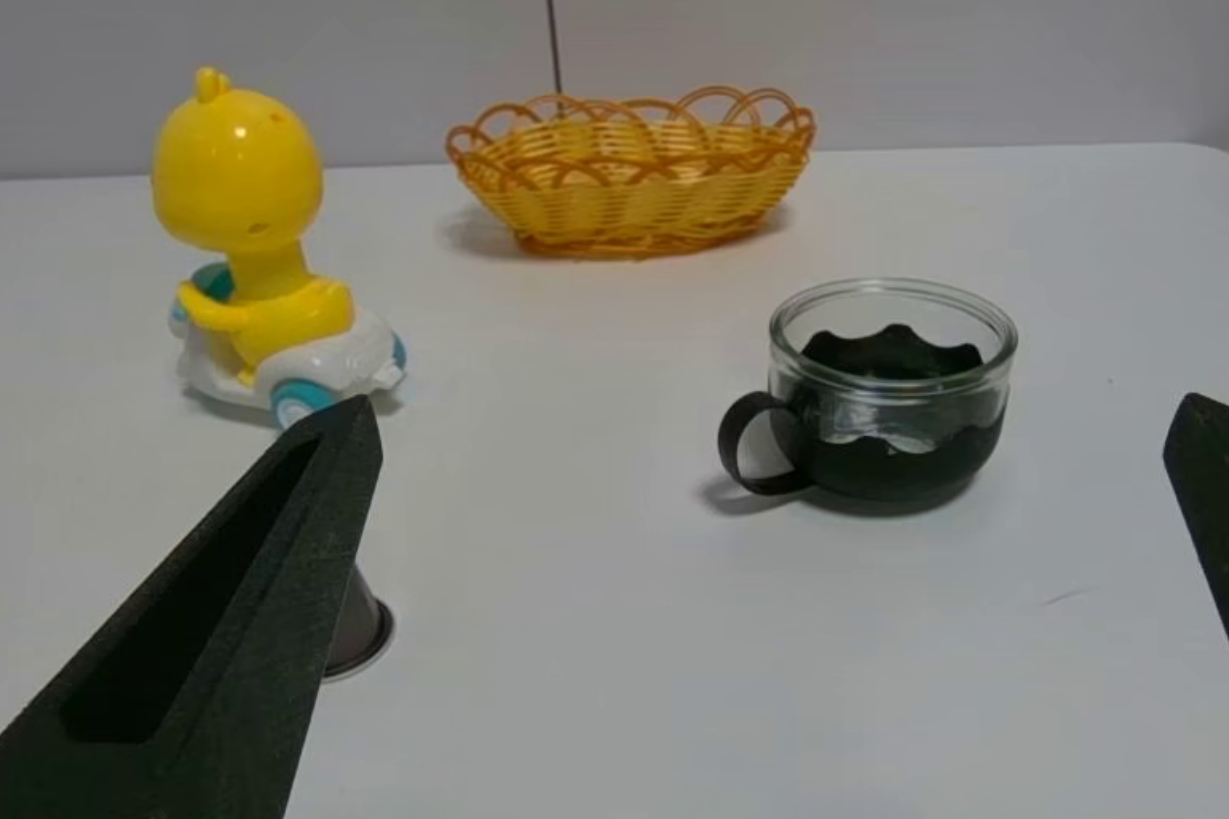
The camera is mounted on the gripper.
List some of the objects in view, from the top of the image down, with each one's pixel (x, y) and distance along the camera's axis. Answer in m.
1. yellow duck toy: [237, 174]; 0.338 m
2. yellow wicker basket: [569, 176]; 0.521 m
3. glass cup: [881, 388]; 0.305 m

